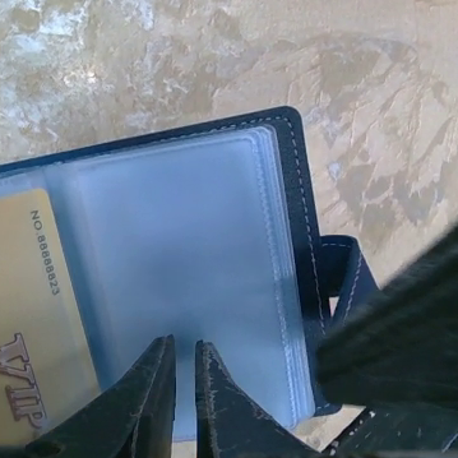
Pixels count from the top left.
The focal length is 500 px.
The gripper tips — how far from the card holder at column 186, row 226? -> roughly 37 mm
